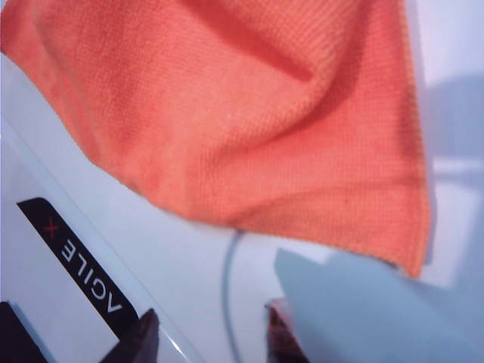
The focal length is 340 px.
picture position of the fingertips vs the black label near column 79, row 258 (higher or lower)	Lower.
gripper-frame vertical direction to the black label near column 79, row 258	Down.
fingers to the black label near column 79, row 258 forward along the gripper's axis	9.9 centimeters.
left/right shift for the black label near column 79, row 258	10.0 centimeters left.
